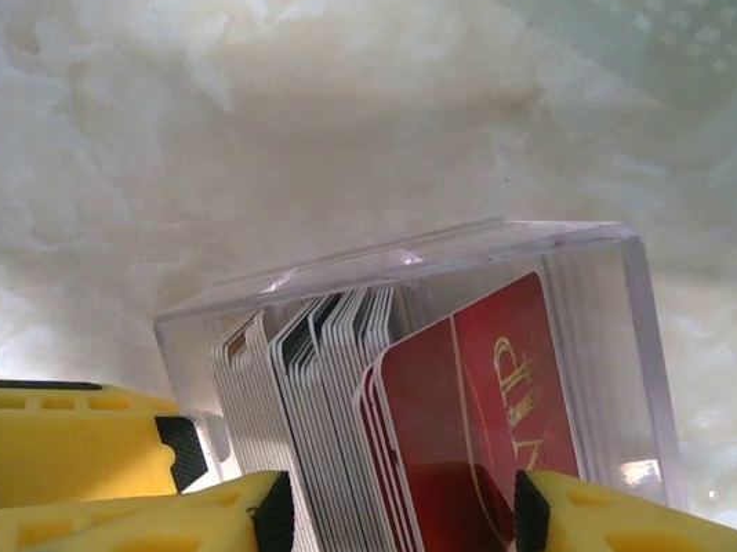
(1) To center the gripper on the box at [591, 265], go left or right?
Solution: Right
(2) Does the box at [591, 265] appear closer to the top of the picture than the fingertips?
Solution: Yes
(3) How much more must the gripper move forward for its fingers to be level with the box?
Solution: Roughly 0.059 m
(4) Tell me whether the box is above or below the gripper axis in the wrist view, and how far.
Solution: Up 0.019 m
